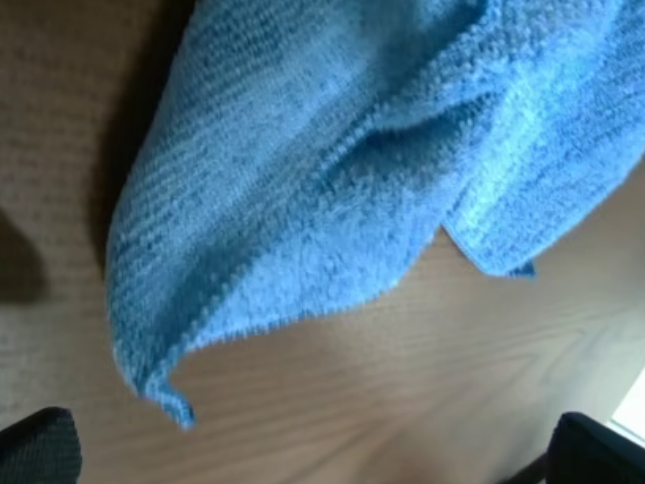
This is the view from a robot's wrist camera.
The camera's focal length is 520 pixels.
Question: camera to the surface at (384, 222) distance pls
Answer: 5.1 inches

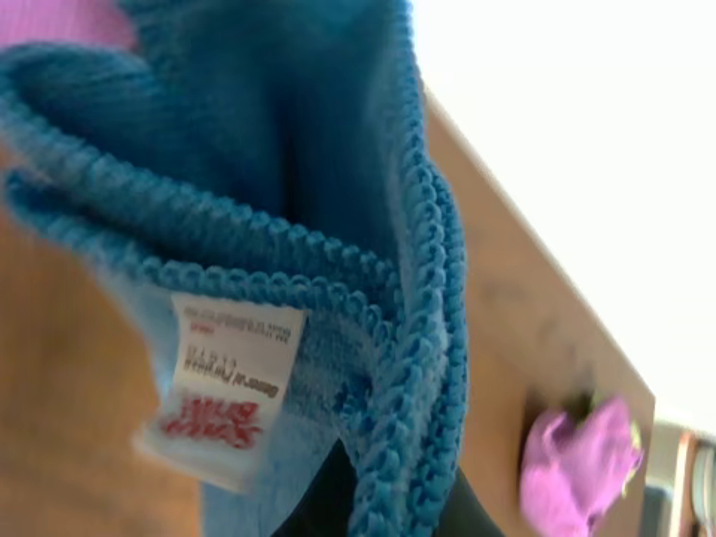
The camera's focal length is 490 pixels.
Question: camera to the surface at (628, 272) distance pls
Answer: 23.3 inches

